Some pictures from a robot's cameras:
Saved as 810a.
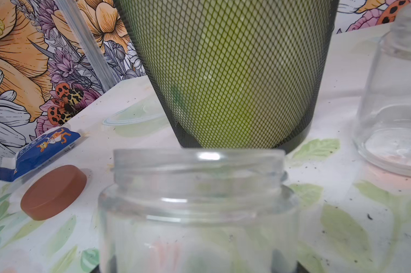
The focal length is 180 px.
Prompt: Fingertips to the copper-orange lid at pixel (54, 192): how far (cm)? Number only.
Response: 24

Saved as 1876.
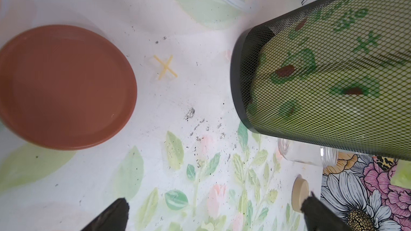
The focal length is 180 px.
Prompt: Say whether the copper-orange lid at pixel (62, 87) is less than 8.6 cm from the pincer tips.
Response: No

